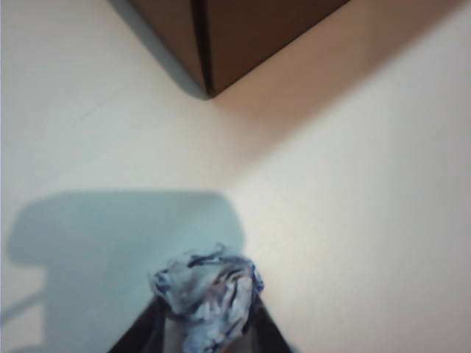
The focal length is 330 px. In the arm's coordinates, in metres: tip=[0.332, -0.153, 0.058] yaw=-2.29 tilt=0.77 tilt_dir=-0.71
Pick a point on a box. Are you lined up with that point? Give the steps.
Box: pixel (219, 38)
Where the gripper would land if lowered vertically: (216, 301)
Error right in the image: about 0.001 m
Error up in the image: about 0.079 m
Image right, in the arm's axes = (cos(yaw), sin(yaw)) = (cos(-2.29), sin(-2.29)) = (-0.659, -0.752)
Image up, in the arm's axes = (-sin(yaw), cos(yaw)) = (0.752, -0.659)
Move = error right * image right + error up * image up = 0.001 * (-0.659, -0.752) + 0.079 * (0.752, -0.659) = (0.059, -0.053) m
New position = tip + move = (0.332, -0.153) + (0.059, -0.053) = (0.391, -0.206) m
Length of the move = sqrt(0.059^2 + (-0.053)^2) = 0.079 m
Lined up (within 0.02 m)? 0.079 >= 0.02, so no
